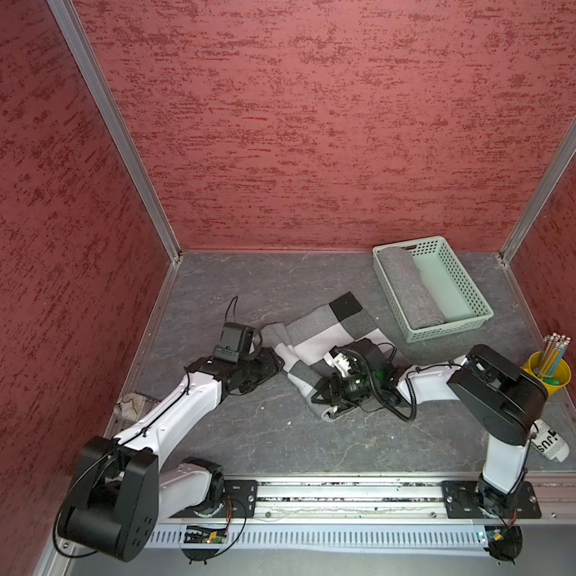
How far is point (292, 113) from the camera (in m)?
0.877
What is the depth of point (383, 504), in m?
0.760
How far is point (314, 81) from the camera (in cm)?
82.4
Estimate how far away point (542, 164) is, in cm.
100.7
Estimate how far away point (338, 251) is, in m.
1.258
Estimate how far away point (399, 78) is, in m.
0.815
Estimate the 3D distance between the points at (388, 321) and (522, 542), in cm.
57.8
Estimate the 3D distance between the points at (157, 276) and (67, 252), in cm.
41.6
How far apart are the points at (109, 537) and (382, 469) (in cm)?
56.8
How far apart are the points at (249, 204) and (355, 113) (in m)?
0.431
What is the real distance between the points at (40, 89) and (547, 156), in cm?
122.9
